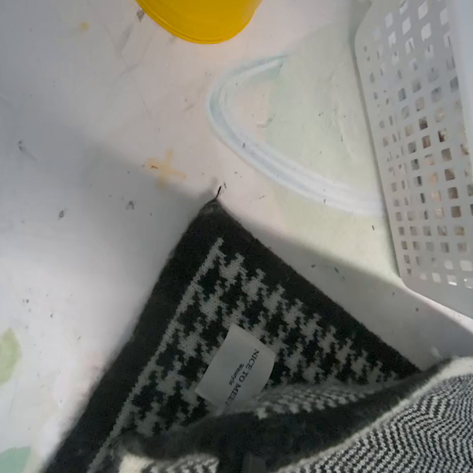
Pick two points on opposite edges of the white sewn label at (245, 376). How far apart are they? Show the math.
Real size ~ 4.2 cm
Edges: (213, 358), (264, 387)
Size in pixels = sqrt((264 - 213)**2 + (387 - 358)**2) = 59 px
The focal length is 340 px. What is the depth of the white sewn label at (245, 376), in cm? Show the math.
Depth = focal length * real size / size in pixels = 340 * 4.2 / 59 = 24.2 cm
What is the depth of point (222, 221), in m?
0.221
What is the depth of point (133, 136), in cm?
20.0
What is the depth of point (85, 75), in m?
0.189
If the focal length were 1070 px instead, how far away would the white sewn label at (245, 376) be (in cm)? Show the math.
Depth = focal length * real size / size in pixels = 1070 * 4.2 / 59 = 76.2 cm
